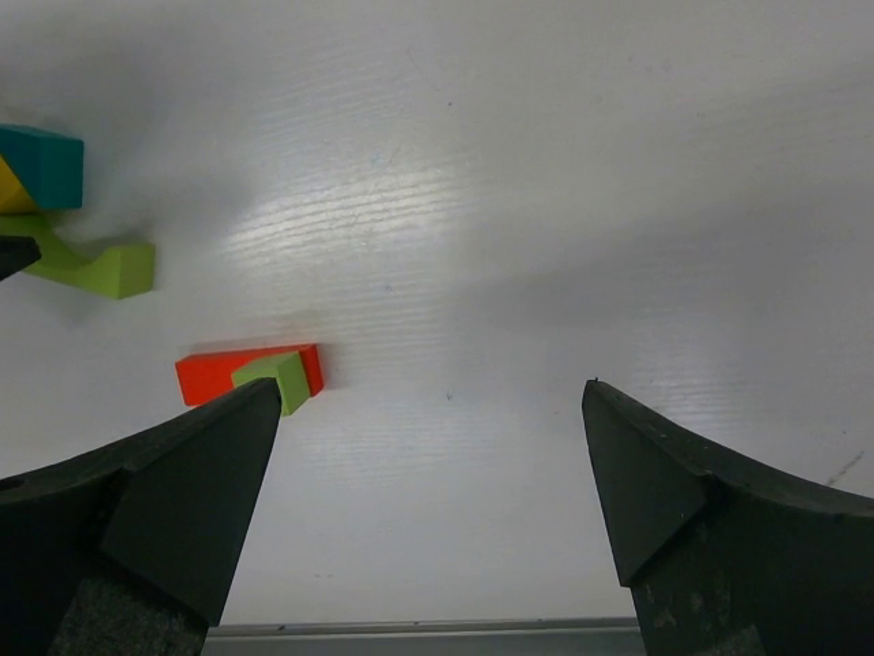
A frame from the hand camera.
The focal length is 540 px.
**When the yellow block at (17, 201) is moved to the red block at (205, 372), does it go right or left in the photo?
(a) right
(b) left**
a

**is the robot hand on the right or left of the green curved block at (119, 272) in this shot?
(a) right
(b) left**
a

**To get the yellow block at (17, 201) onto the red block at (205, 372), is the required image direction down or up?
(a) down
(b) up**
a

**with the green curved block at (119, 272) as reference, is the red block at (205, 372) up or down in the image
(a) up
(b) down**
b

